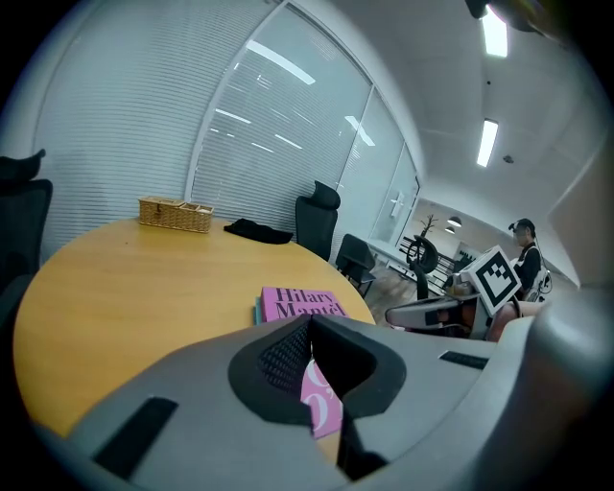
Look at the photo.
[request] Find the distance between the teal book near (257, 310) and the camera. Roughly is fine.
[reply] I'd estimate 0.26 m.
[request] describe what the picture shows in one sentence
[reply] A gripper reaches toward books on a table that also holds a wicker basket and a dark cloth item, in an office with chairs, glass walls with blinds and a person in the background.
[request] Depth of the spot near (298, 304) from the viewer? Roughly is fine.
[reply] The spot near (298, 304) sits about 0.25 m away.
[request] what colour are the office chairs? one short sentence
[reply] The office chairs are black.
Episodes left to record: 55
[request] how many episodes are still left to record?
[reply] 55 episodes
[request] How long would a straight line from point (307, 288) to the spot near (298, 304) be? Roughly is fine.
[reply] Around 0.18 m, point to point.
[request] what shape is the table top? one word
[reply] Round
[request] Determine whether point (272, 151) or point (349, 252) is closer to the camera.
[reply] Point (272, 151), I think.
